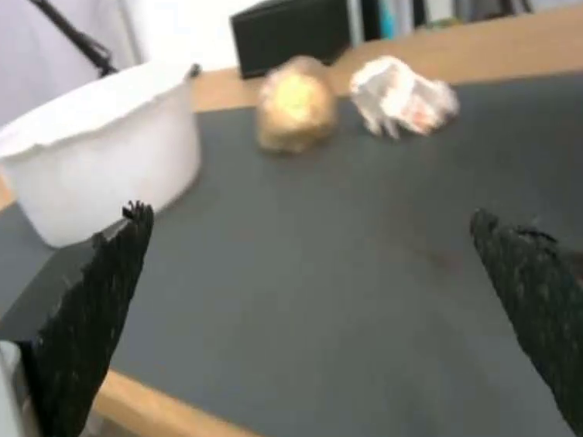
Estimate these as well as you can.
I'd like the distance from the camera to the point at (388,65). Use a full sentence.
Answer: The point at (388,65) appears at a camera distance of 37.2 cm.
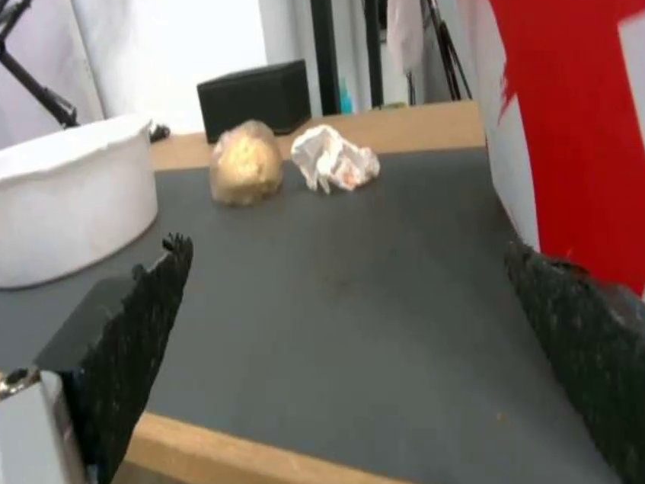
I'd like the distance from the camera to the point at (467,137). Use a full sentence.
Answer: The point at (467,137) appears at a camera distance of 54.6 cm.
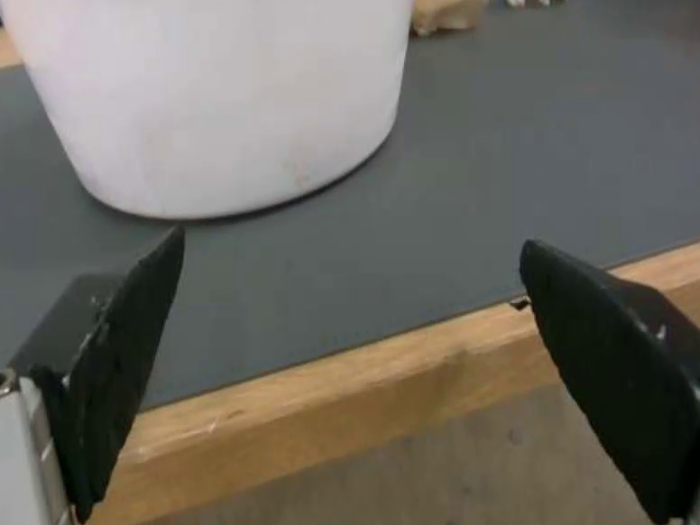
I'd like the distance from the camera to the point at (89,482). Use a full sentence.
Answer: The point at (89,482) appears at a camera distance of 7.8 cm.
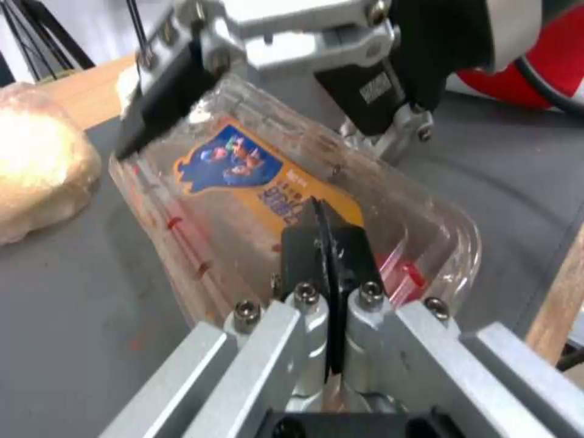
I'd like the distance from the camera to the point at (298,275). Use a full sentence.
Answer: The point at (298,275) appears at a camera distance of 10.5 cm.
